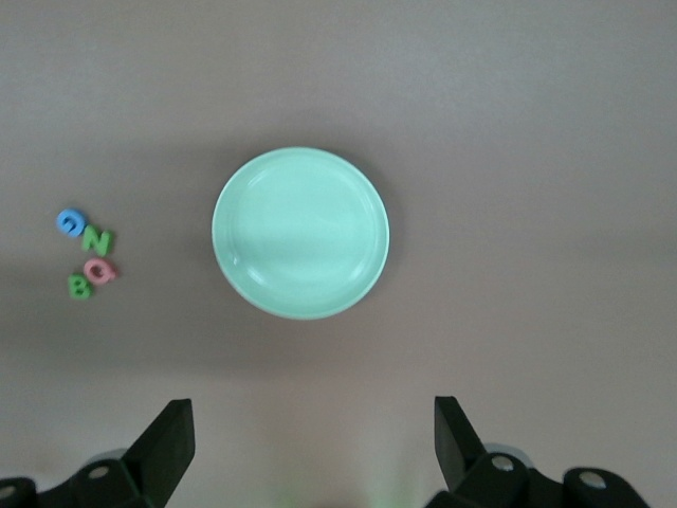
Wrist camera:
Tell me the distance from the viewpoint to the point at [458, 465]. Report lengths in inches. 4.6 inches
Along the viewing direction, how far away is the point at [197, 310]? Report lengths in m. 0.521 meters
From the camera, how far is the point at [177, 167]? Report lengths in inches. 18.2 inches
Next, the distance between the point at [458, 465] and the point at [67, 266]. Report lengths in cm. 54.6 centimeters
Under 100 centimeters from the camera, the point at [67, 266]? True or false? True
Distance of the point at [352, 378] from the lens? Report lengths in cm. 54.5 centimeters
